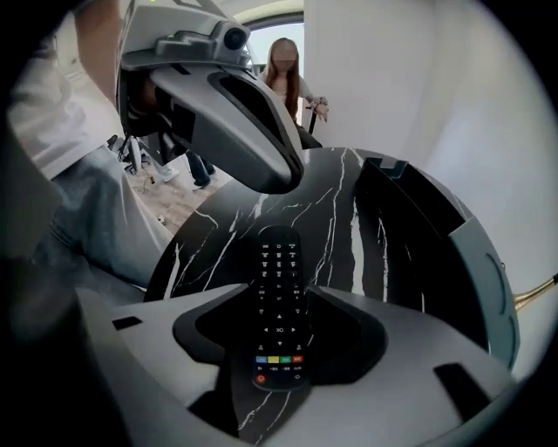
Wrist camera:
closest to cam between the black marble table at (219,237) and the point at (172,221)?

The black marble table at (219,237) sits closer.

Estimate how far from the lens the point at (348,119) is. Round it.

Roughly 4 feet from the viewpoint.

How far back from the lens is the point at (352,106)? Round it.

I'd say 4 feet.

How far away from the viewer does the point at (190,195) sit? Round it.

Approximately 5 feet.

Work out whether the point at (234,236) or the point at (196,200) is the more distant one.

Probably the point at (196,200).

Is the separation between the point at (333,141) and the camera under 8.8 feet? Answer yes or no.

yes

How far apart are the point at (348,119) and the point at (190,195) in real space, point to point? Round it.

Close to 7 feet.

Please compute the straight-line distance between the point at (333,141) and the black marble table at (219,237). Round it.

The distance is about 6 feet.

